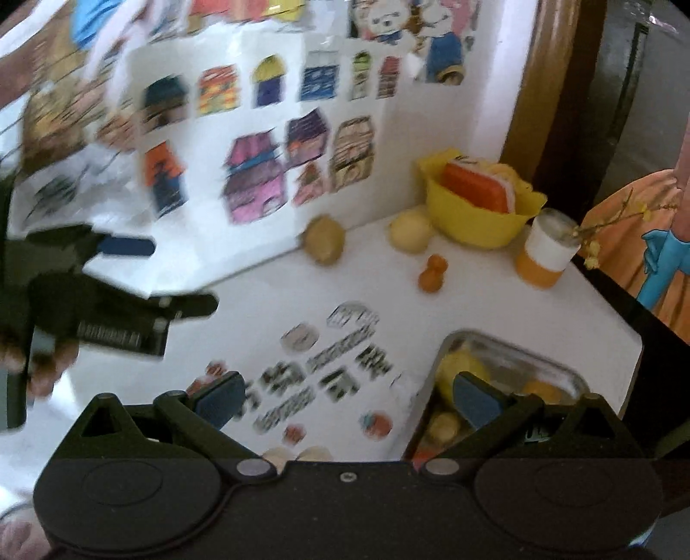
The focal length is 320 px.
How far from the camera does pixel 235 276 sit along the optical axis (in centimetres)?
41.0

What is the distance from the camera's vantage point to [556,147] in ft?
1.620

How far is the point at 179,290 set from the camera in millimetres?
367

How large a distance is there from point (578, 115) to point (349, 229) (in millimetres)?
579

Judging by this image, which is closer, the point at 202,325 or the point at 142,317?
the point at 142,317

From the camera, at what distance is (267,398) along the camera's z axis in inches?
11.81

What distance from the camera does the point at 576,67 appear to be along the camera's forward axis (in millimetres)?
355

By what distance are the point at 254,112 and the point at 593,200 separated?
748mm

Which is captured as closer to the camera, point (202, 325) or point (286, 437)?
point (286, 437)

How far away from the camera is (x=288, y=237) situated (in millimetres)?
415

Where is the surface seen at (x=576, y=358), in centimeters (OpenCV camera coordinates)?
(31.6, 8.4, 36.0)

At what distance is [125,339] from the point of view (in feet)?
0.438

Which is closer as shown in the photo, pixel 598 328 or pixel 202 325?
pixel 202 325

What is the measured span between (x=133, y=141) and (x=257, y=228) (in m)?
0.188

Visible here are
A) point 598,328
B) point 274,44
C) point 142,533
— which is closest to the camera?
point 142,533

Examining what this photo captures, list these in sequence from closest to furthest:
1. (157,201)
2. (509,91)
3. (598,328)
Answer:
(157,201) → (598,328) → (509,91)

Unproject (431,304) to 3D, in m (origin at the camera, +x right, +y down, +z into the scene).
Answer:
(0.106, 0.009, 0.406)

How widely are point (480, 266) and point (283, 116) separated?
1.157 feet

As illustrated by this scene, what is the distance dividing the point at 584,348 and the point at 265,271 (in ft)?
1.537

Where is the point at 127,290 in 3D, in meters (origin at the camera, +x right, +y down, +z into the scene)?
(-0.122, -0.004, 0.146)

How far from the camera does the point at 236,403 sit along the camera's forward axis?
0.363 feet

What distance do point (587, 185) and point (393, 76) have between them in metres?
0.555

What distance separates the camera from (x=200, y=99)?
9.21 inches
